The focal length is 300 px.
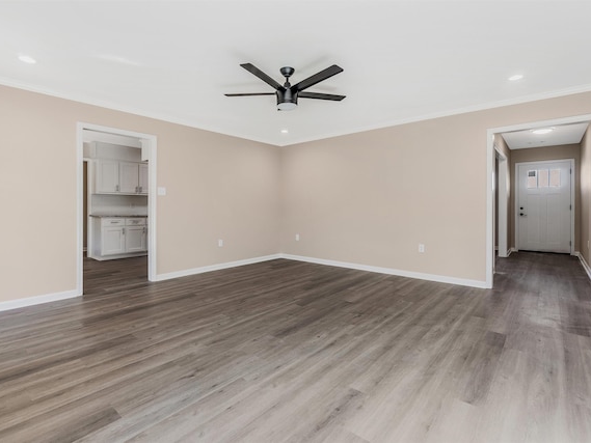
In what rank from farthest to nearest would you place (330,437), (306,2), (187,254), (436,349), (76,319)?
(187,254) → (76,319) → (436,349) → (306,2) → (330,437)

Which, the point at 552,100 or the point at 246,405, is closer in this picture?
the point at 246,405

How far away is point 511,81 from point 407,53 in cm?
147

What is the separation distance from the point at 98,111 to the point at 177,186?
4.52 ft

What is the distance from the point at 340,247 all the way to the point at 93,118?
4174 millimetres

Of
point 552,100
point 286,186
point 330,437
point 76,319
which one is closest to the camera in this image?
point 330,437

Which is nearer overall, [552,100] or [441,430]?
[441,430]

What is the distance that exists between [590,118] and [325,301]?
3570mm

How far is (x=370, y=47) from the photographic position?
101 inches

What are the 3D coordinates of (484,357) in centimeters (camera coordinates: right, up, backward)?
(137, -99, -224)

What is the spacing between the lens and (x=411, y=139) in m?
4.63

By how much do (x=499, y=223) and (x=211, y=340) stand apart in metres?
6.66

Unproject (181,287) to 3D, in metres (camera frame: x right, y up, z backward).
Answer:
(-1.54, -0.89, -4.02)

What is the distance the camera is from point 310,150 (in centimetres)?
593

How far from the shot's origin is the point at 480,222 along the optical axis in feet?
13.4

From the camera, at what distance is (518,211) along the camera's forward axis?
7.44 meters

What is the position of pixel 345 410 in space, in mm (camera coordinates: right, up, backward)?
(266, -1016, -1638)

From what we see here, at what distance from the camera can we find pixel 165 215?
447cm

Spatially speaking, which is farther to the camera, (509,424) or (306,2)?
(306,2)

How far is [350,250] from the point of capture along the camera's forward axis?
211 inches

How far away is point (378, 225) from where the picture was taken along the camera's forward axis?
5.03 metres

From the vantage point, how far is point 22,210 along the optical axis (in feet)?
10.6

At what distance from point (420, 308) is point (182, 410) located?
8.42ft
